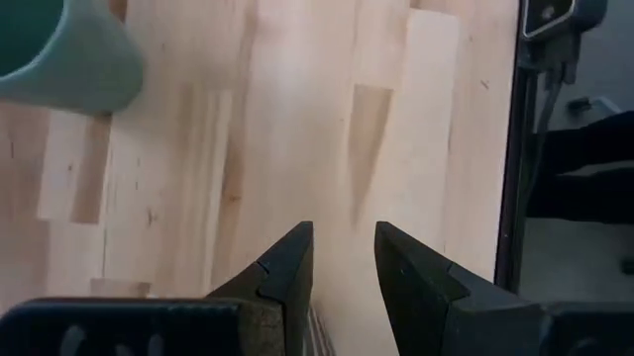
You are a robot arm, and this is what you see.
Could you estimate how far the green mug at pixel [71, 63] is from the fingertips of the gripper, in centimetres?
17.3
